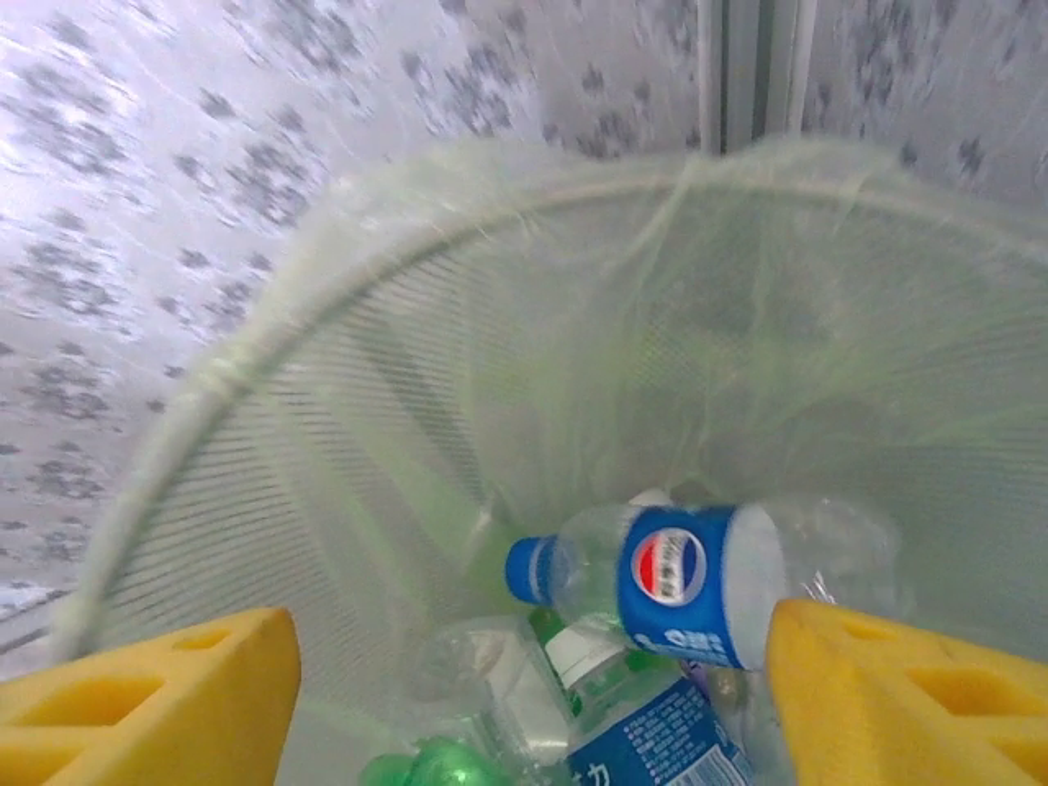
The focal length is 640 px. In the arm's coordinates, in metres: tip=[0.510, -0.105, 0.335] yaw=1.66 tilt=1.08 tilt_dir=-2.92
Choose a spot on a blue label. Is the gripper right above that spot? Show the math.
Blue label: at (672, 744)
Going straight down, the gripper lands at: (647, 761)
Gap right in the picture: about 0.009 m
Gap up in the picture: about 0.005 m
Picture right, in the arm's axes = (cos(yaw), sin(yaw)) = (cos(1.66), sin(1.66)) = (-0.089, 0.996)
Picture up, in the arm's axes = (-sin(yaw), cos(yaw)) = (-0.996, -0.089)
Move = gap right * picture right + gap up * picture up = 0.009 * (-0.089, 0.996) + 0.005 * (-0.996, -0.089) = (-0.006, 0.009) m
Target = tip + move = (0.510, -0.105) + (-0.006, 0.009) = (0.504, -0.096) m
Length of the move = sqrt((-0.006)^2 + 0.009^2) = 0.011 m
Lined up (within 0.02 m)? 0.011 < 0.02, so yes
